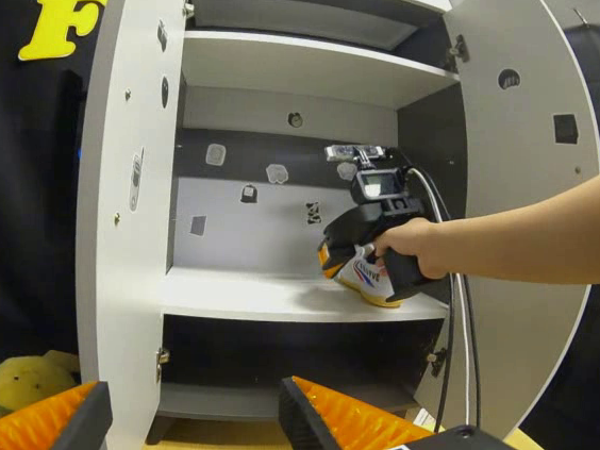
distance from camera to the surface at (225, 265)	0.71 metres
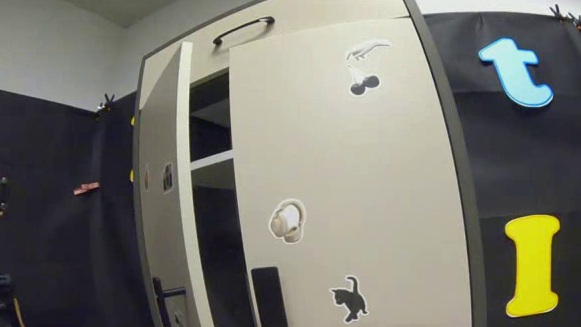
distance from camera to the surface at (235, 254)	0.74 metres
